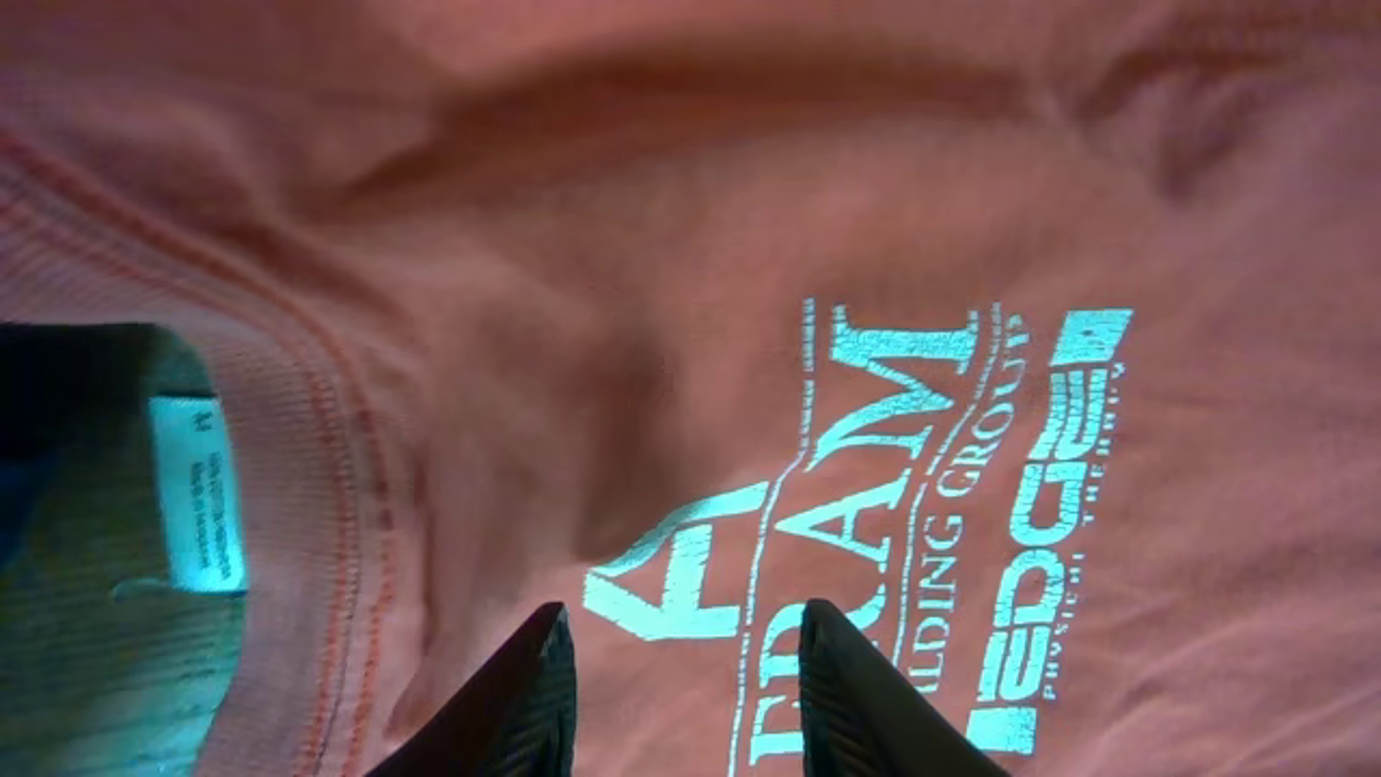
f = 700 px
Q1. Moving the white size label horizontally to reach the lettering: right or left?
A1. Right.

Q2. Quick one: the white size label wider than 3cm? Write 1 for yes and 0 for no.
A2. 0

